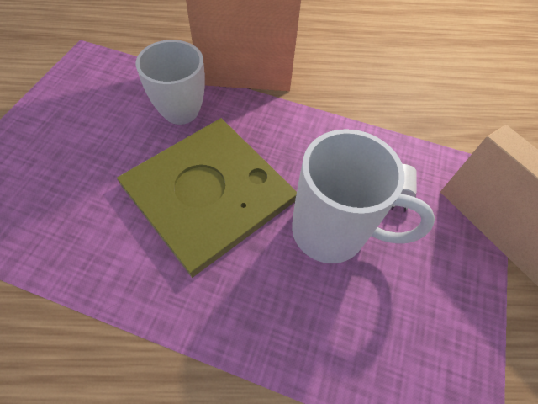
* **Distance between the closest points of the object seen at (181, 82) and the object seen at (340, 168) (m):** 0.15
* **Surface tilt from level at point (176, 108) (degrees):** 80
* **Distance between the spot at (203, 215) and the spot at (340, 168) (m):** 0.14
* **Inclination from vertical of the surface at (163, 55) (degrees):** 2
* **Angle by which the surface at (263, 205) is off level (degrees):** 0
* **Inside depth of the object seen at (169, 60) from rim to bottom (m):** 0.07
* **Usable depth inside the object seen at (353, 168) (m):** 0.10
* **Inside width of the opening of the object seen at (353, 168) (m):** 0.07
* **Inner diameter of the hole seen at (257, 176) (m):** 0.02
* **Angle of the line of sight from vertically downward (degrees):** 31
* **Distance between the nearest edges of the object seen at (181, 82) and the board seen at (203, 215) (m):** 0.02
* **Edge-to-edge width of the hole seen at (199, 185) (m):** 0.05
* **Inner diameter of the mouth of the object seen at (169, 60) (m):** 0.06
